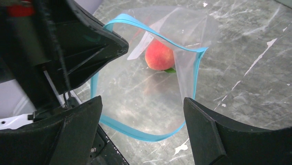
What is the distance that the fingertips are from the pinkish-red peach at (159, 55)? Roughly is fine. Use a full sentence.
The pinkish-red peach at (159, 55) sits 19 centimeters from the gripper's fingertips.
